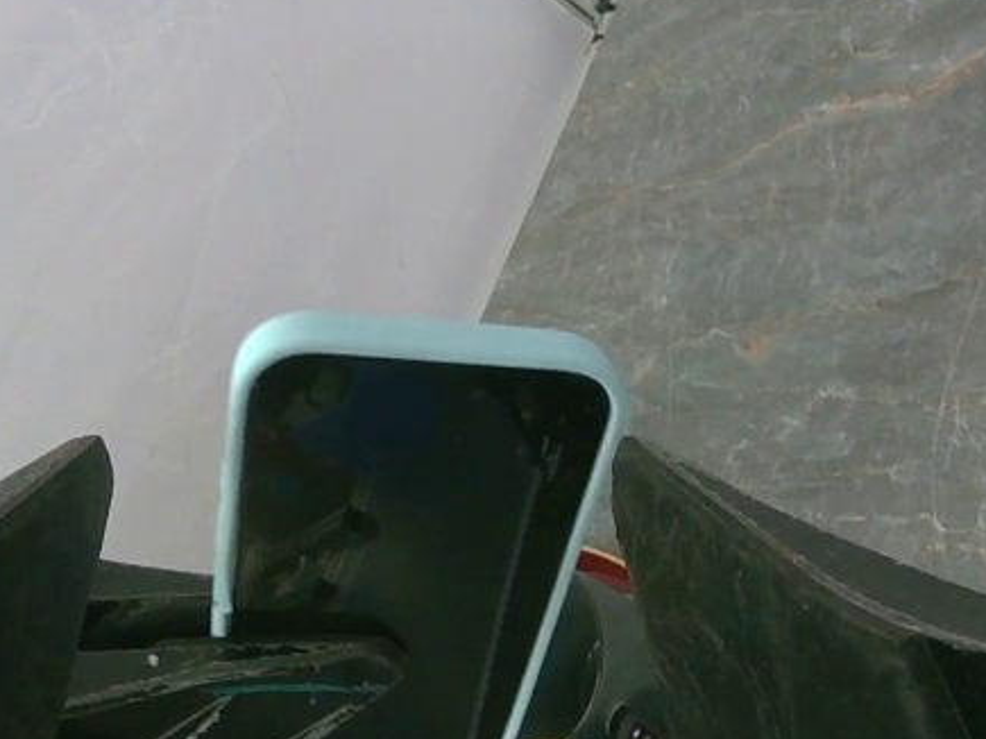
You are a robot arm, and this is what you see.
<question>How far from the camera would you say the light blue case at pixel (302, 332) is? Measure in cm.</question>
<answer>around 15.9 cm</answer>
<question>In this wrist-cam shot, is the light blue case on the left or the right side of the fingers?</question>
<answer>left</answer>
